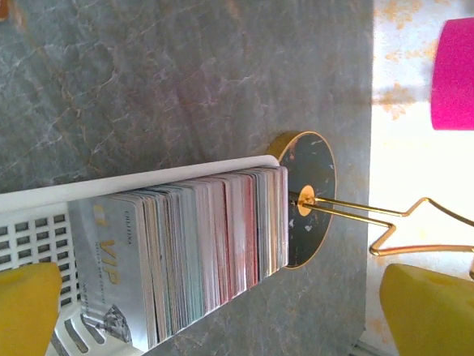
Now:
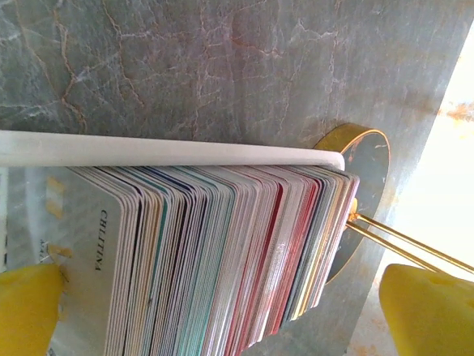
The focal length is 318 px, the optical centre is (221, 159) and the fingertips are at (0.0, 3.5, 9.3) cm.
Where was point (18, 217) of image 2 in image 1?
[80, 235]
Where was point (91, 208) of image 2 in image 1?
[119, 213]
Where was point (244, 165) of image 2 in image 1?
[201, 176]
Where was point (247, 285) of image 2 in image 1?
[221, 248]
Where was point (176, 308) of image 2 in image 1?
[178, 262]
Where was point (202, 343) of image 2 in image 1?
[201, 287]
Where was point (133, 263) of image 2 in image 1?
[147, 236]
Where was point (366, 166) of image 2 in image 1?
[310, 159]
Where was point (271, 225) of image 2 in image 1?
[224, 207]
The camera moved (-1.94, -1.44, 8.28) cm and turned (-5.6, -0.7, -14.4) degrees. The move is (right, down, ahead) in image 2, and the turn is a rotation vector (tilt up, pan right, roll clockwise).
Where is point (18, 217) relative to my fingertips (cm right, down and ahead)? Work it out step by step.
In image 1: (80, 235)
Lens distortion: small
Without the rotation = (80, 235) rotated by (5.6, 0.7, 14.4) degrees = (76, 167)
Parallax in x = 76 - 18 = 58 px
Pixels from centre = 76 - 221 = -145 px
Depth = (focal length · move right - pixels from centre · move ahead) / parallax = (318 · (-1.94) - (-145) · 8.28) / 58 = (-616.92 - (-1200.6)) / 58 = 583.68 / 58 = 10.1 cm
Right of the camera = (x - centre x) · depth / focal length = (18 - 221) · 10.1 / 318 = -6.4 cm
Down from the camera = (y - centre y) · depth / focal length = (217 - 159) · 10.1 / 318 = 1.8 cm
Offset = (right, down, depth) - fingertips = (-6.4, 1.8, 10.1) - (0.0, 3.5, 9.3) = (-6.4, -1.7, 0.8) cm
Between the fingers? no
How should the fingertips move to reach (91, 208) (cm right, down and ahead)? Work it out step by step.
In image 1: (119, 213)
Lens distortion: small
Without the rotation = (119, 213) rotated by (5.6, 0.7, 14.4) degrees = (118, 155)
Parallax in y = 155 - 208 = -53 px
Pixels from centre = 155 - 159 = -4 px
Depth = (focal length · move down - pixels from centre · move ahead) / parallax = (318 · (-1.44) - (-4) · 8.28) / (-53) = (-457.92 - (-33.12)) / (-53) = -424.8 / (-53) = 8.0 cm
Right of the camera = (x - centre x) · depth / focal length = (91 - 221) · 8.0 / 318 = -3.3 cm
Down from the camera = (y - centre y) · depth / focal length = (208 - 159) · 8.0 / 318 = 1.2 cm
Offset = (right, down, depth) - fingertips = (-3.3, 1.2, 8.0) - (0.0, 3.5, 9.3) = (-3.3, -2.3, -1.3) cm
Between the fingers? no
